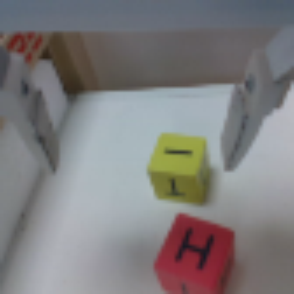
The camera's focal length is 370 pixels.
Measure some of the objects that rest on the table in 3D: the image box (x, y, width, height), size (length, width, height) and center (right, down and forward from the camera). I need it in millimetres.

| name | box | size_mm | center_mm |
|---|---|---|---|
| yellow cube | [147, 133, 63, 70] | [36, 33, 38] | [25, 17, 261] |

